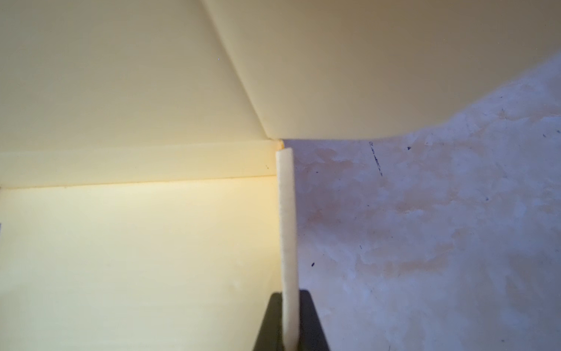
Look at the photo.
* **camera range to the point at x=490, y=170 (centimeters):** 22
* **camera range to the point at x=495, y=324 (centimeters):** 18
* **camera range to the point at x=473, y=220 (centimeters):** 21
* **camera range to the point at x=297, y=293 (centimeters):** 7
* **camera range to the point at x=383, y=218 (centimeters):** 24
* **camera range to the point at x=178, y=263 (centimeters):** 13
